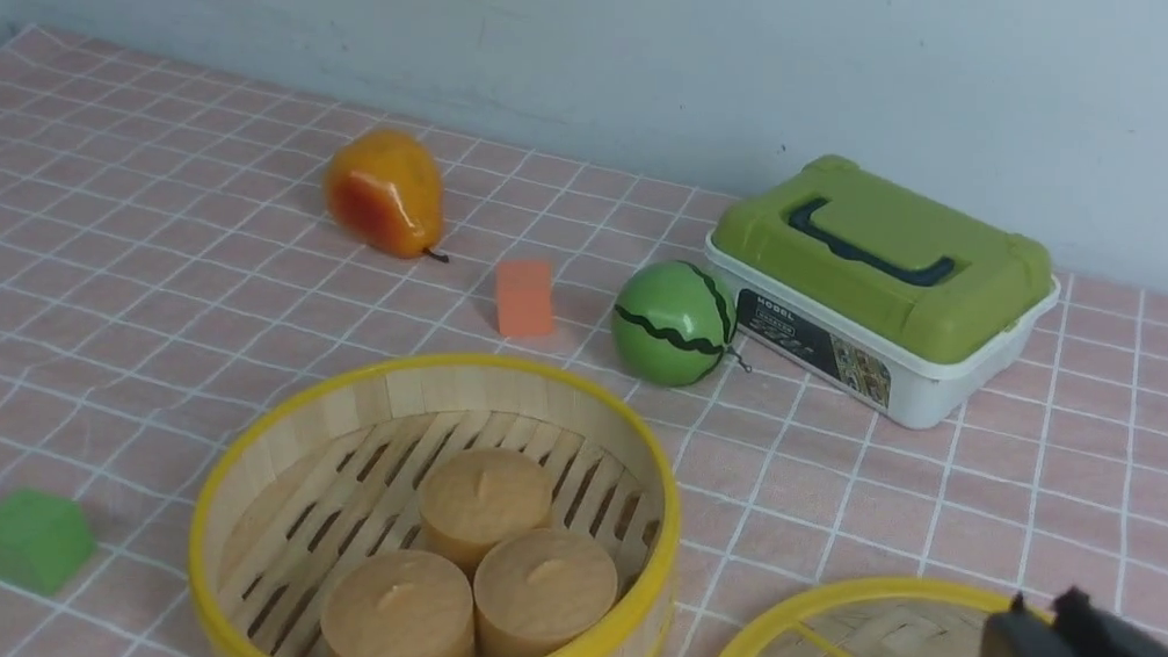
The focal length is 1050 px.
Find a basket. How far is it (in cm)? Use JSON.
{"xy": [307, 491], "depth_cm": 54.2}
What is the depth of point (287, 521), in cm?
52.5
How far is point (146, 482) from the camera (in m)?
0.595
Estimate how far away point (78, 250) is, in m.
0.776
